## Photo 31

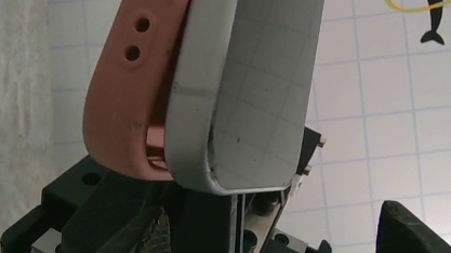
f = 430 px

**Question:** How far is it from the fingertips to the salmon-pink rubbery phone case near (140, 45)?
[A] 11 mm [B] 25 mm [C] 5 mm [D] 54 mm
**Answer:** D

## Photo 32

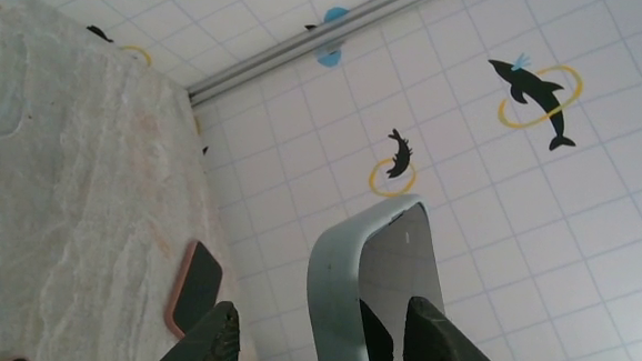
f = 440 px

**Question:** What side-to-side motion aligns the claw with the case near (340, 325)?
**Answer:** right: 4 mm

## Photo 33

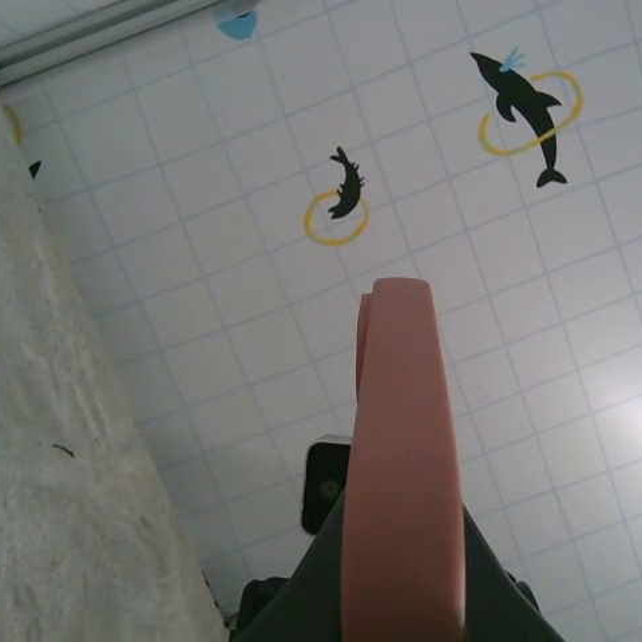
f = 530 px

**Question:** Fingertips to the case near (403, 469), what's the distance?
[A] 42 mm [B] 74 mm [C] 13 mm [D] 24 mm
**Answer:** D

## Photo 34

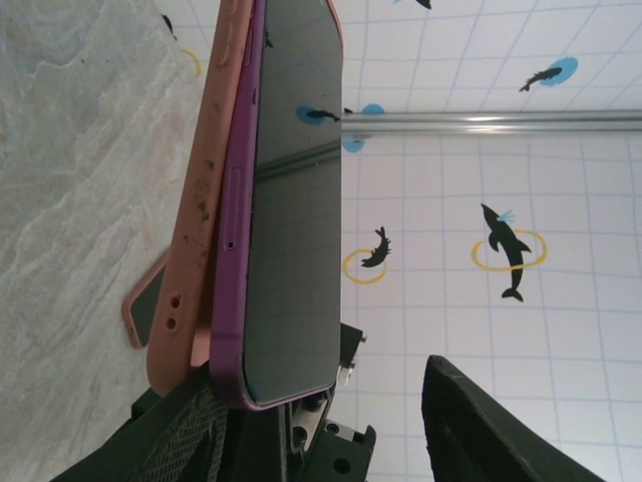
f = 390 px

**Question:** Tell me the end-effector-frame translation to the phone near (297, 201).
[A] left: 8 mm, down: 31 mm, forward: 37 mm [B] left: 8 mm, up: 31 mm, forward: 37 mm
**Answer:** B

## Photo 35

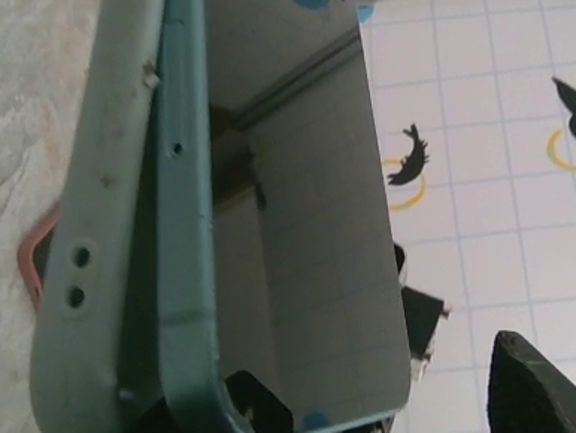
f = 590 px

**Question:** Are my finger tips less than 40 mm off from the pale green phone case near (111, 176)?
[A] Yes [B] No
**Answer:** B

